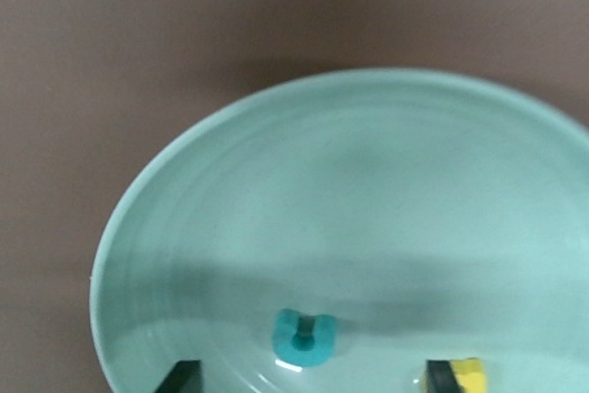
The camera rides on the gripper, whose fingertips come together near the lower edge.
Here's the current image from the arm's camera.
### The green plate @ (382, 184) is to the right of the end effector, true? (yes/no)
Yes.

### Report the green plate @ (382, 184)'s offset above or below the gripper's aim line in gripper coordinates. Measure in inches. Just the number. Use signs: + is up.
2.5

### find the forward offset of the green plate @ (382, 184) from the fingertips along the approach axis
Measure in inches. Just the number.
0.5

